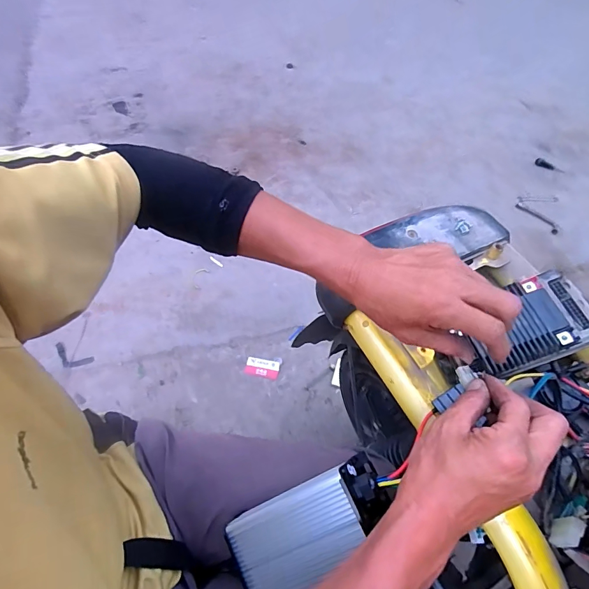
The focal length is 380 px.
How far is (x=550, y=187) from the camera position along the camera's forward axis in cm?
139.7

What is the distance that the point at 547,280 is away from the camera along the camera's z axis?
1.433 feet

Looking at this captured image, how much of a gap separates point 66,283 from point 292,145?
54.35 inches

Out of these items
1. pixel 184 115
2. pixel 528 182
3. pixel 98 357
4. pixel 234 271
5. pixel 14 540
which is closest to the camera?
pixel 14 540

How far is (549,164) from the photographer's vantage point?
146.5 centimetres

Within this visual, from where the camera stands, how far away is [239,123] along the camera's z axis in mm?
1622

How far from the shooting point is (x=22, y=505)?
0.24 m

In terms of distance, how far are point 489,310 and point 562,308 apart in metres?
0.17

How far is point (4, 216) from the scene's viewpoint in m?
0.25

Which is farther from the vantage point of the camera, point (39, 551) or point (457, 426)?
point (457, 426)

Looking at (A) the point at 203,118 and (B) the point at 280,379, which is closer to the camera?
(B) the point at 280,379

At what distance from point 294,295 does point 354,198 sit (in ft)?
1.80

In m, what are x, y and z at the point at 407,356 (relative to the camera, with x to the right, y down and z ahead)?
(0.121, 0.067, 0.412)

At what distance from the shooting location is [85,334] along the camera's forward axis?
1024mm

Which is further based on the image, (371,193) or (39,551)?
(371,193)

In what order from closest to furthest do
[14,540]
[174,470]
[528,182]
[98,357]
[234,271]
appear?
[14,540] < [174,470] < [98,357] < [234,271] < [528,182]

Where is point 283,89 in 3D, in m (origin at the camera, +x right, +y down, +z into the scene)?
(-0.049, -0.948, 1.764)

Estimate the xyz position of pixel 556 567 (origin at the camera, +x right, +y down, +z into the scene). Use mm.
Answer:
(225, 234, 327)

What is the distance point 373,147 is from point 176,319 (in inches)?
40.36

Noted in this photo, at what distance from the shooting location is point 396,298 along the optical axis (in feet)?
1.06

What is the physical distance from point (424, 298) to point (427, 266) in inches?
1.41

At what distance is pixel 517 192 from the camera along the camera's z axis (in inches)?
54.03

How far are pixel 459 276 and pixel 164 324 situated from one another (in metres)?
0.93
